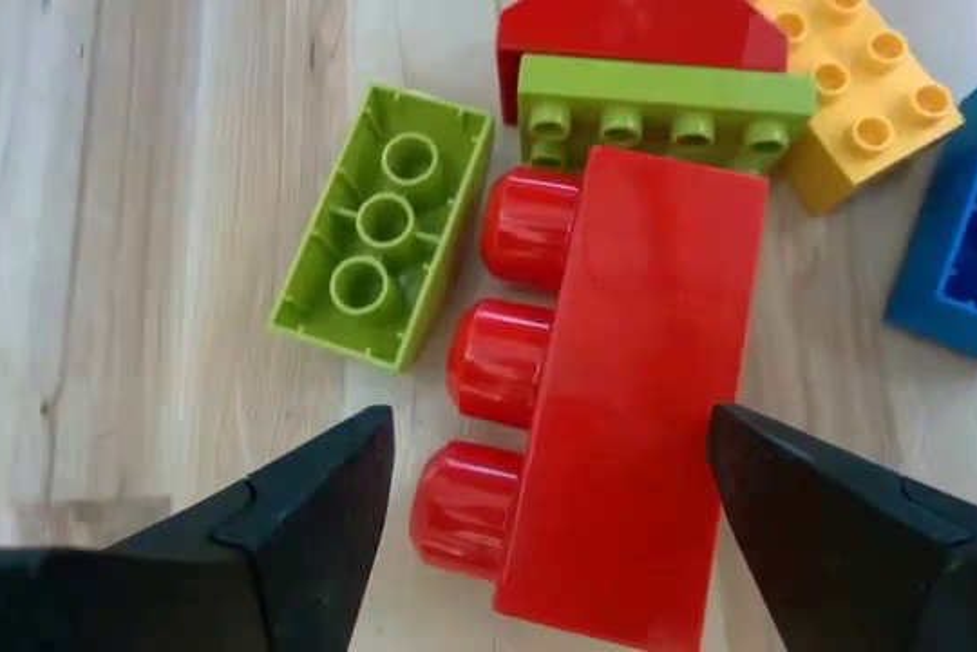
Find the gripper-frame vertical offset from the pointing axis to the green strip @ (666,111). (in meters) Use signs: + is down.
-0.057
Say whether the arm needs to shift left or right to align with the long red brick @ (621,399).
right
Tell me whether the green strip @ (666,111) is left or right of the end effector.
right
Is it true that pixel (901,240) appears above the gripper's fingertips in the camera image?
yes
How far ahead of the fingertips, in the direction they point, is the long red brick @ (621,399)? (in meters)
0.006
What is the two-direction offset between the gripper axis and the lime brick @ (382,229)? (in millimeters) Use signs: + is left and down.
(40, -31)
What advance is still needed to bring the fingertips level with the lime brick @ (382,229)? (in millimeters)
42
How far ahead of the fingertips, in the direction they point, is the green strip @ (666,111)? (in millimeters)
40
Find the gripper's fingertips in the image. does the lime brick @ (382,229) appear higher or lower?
higher
